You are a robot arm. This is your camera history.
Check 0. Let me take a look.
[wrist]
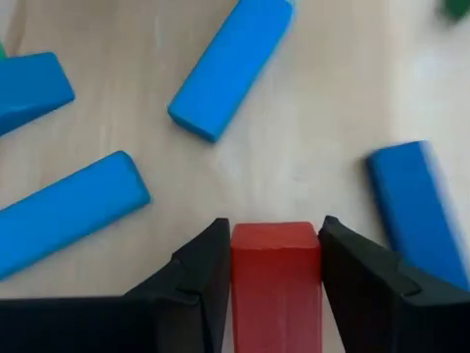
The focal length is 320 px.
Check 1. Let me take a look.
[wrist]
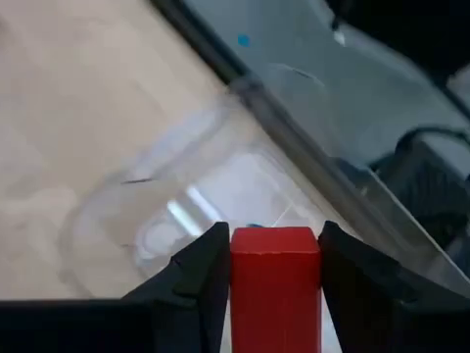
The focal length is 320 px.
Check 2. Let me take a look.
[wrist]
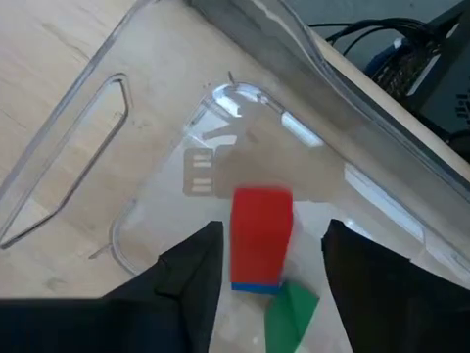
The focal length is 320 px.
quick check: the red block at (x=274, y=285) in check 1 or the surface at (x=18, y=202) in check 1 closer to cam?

The red block at (x=274, y=285) in check 1.

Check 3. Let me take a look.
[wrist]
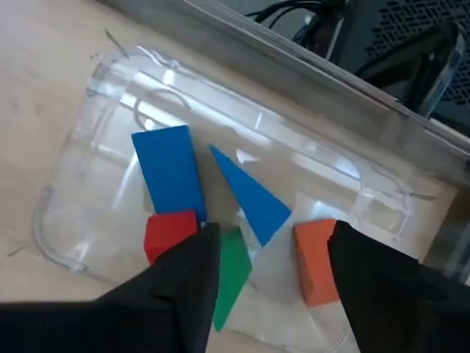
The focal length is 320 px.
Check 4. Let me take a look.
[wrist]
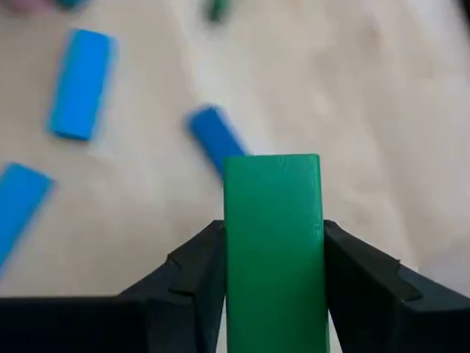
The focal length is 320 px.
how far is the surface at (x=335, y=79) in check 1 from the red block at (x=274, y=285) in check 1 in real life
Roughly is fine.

~28 centimetres.

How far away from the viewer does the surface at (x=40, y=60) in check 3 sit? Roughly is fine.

~19 centimetres.

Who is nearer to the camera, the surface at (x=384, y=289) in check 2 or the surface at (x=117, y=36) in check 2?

The surface at (x=384, y=289) in check 2.

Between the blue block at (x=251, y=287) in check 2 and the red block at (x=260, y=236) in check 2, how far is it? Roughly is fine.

~4 centimetres.

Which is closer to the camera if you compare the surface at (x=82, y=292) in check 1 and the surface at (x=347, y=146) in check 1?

The surface at (x=82, y=292) in check 1.

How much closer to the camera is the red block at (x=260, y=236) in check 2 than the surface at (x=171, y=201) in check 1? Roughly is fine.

9 centimetres.

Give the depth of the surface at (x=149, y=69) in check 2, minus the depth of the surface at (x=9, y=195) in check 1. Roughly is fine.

-5 centimetres.

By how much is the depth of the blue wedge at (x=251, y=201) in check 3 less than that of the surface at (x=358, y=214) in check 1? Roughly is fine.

10 centimetres.

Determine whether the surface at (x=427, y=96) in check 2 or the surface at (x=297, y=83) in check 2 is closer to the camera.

The surface at (x=297, y=83) in check 2.

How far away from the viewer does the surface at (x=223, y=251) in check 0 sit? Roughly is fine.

~8 centimetres.

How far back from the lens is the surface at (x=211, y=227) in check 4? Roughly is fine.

~10 centimetres.

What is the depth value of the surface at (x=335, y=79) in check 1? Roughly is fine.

~33 centimetres.

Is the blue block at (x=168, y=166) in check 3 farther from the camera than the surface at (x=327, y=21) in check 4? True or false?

False.

